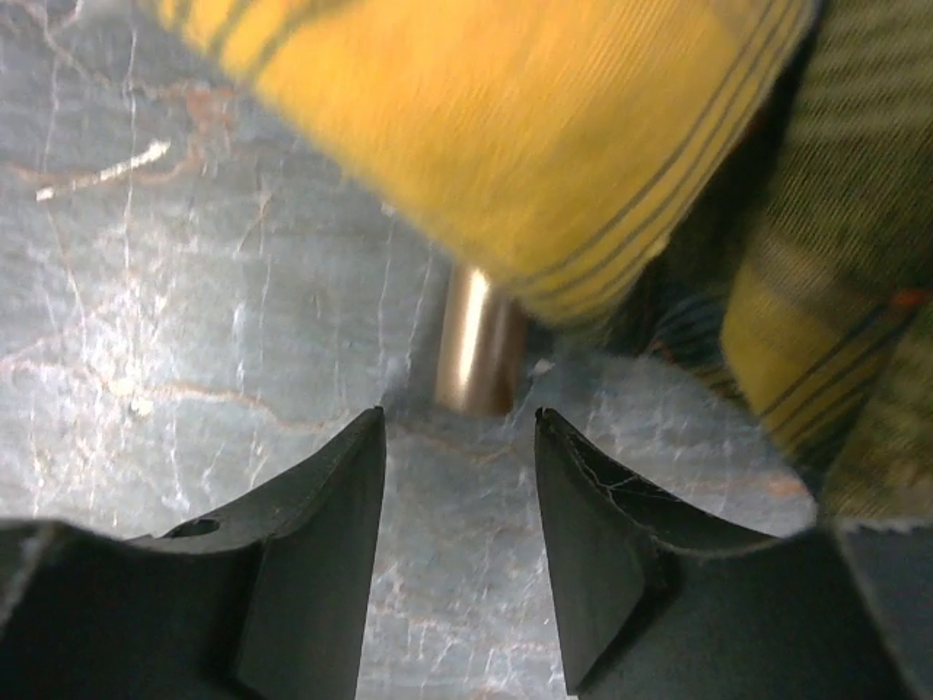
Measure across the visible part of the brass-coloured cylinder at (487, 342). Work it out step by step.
True size ≈ 2.0 cm
Endpoints: (442, 336), (524, 348)
Size in pixels = √((524 - 442)² + (348 - 336)²) = 83 px
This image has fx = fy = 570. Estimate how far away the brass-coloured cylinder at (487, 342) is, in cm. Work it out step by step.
Depth = focal length · true size / size in pixels = 570 · 2.0 / 83 = 13.7 cm
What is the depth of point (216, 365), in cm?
14.8
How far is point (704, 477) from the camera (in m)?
0.171
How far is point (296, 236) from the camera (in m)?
0.143
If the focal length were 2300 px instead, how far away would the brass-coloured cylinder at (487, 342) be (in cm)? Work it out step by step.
Depth = focal length · true size / size in pixels = 2300 · 2.0 / 83 = 55.4 cm
